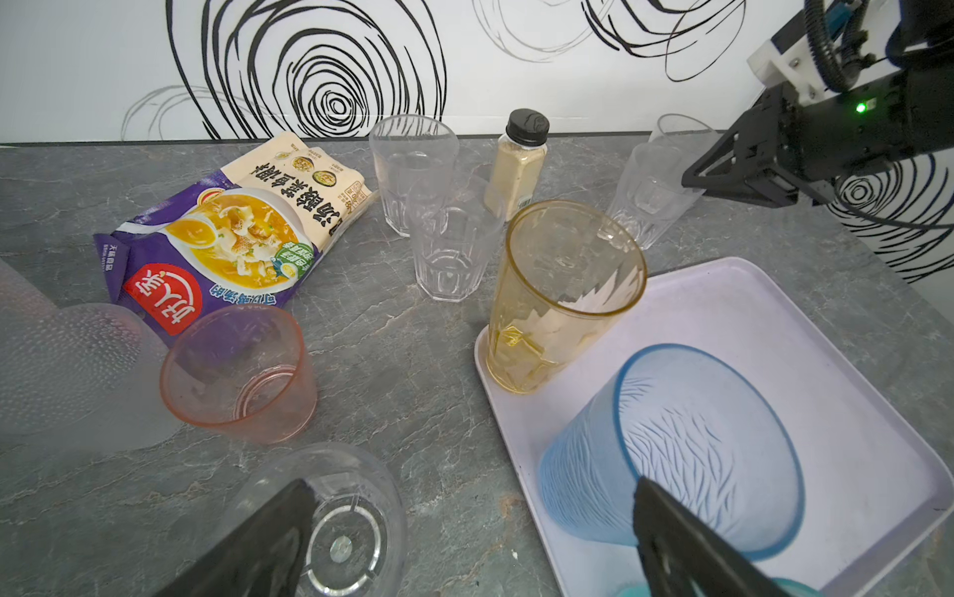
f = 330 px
Which way would you flick the frosted tumbler located at x=677, y=421, right or left from the camera's view, to shrink its gap to the snack packet located at x=230, y=243?
Left
Where should a highlight box go to cover the snack packet located at x=230, y=243, right or left?
Left
If a hand at the photo's centre reaches for the frosted tumbler located at x=677, y=421, does it go right or left?
Right
